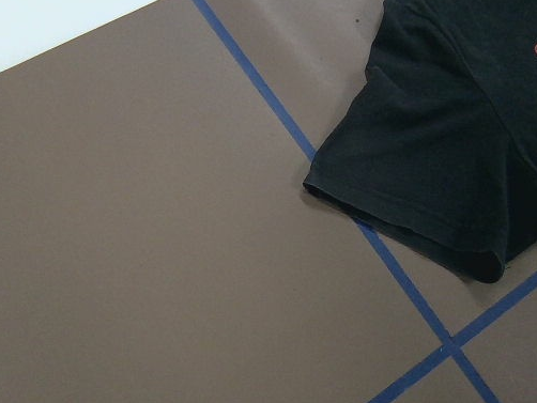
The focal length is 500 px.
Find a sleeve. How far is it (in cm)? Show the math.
Pixel: (420, 163)
Endpoints: (355, 98), (532, 194)
Size in pixels = √((532 - 355)² + (194 - 98)²) = 201 px
True size ≈ 17.4 cm
Depth = focal length · true size / size in pixels = 500 · 17.4 / 201 = 43.3 cm
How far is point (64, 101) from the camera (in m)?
0.43
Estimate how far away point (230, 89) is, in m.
0.45
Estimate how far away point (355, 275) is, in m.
0.40
